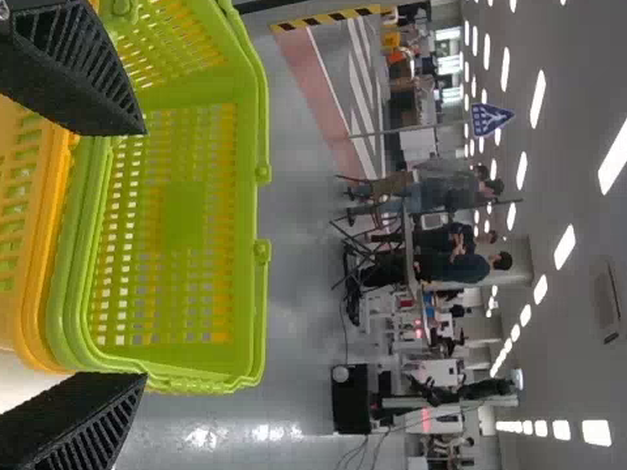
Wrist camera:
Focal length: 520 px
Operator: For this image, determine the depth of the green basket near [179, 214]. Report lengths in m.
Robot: The depth is 0.538 metres.
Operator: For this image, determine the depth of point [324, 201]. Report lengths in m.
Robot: The depth is 4.970 metres.
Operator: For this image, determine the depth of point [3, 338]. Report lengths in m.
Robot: The depth is 0.283 metres.
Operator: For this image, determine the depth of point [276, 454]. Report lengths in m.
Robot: The depth is 3.000 metres.
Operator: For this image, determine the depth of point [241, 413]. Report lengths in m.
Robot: The depth is 2.583 metres.
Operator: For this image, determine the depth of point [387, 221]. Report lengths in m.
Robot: The depth is 5.987 metres.
